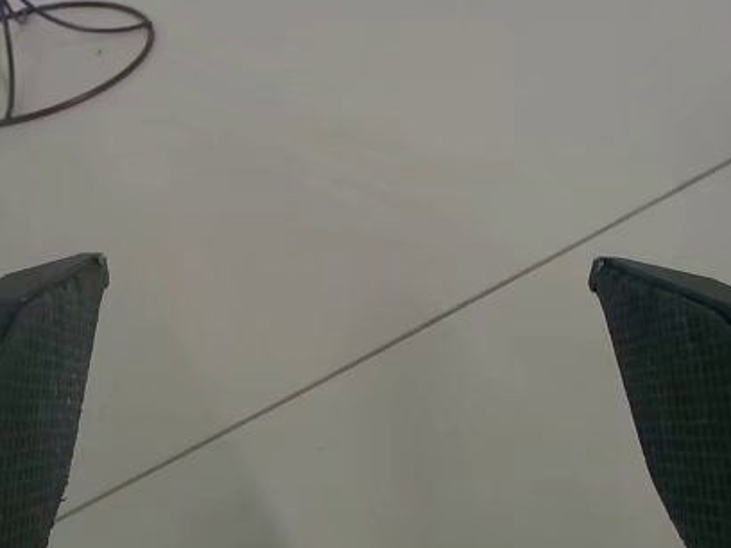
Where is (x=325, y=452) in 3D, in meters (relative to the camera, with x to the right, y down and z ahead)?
(-0.012, 0.049, 0.199)

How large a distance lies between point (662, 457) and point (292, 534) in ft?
0.376

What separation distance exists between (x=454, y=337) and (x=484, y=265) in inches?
1.34

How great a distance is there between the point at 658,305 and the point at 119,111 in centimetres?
31.6

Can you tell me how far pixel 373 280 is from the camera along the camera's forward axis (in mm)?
247

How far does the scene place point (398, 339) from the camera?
22.8cm

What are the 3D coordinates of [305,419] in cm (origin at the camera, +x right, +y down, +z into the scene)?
(-1.8, 4.2, 20.8)

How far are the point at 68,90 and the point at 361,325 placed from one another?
241 mm

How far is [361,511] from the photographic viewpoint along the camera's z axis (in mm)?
184

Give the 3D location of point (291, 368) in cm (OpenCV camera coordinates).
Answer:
(-2.3, 2.9, 22.2)

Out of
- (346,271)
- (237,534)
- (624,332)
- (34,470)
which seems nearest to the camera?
(34,470)

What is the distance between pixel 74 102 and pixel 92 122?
0.024m

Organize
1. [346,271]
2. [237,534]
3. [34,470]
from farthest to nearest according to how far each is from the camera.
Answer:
[346,271]
[237,534]
[34,470]

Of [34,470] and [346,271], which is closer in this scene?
[34,470]

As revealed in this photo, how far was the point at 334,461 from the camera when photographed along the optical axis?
19.7 centimetres

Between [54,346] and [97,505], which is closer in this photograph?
[54,346]

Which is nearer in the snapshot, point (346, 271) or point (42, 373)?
point (42, 373)

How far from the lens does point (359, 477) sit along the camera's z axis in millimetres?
192

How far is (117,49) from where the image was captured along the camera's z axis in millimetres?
398

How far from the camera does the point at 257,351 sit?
0.227 meters

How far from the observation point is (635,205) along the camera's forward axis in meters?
0.264

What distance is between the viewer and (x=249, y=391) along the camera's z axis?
217 mm

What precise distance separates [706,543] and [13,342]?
0.075 m
